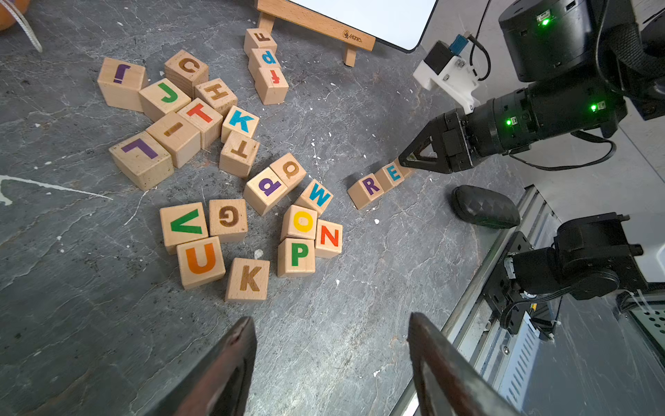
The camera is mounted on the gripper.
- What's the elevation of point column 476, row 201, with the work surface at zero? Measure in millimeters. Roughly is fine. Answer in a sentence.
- Relative to the work surface, the height of point column 476, row 201 is 36 mm.
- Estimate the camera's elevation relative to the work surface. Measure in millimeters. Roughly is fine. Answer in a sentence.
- The camera is 240 mm above the work surface.
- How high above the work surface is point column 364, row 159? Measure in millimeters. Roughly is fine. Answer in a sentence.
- Relative to the work surface, the height of point column 364, row 159 is 0 mm.
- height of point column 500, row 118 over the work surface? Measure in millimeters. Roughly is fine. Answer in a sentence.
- Point column 500, row 118 is 155 mm above the work surface.
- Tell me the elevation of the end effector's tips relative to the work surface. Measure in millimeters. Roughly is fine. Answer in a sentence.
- To bring its tips level with the work surface, the hand must descend 144 mm.
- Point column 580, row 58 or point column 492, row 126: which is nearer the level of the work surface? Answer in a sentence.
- Of point column 580, row 58 and point column 492, row 126, point column 492, row 126 is lower.
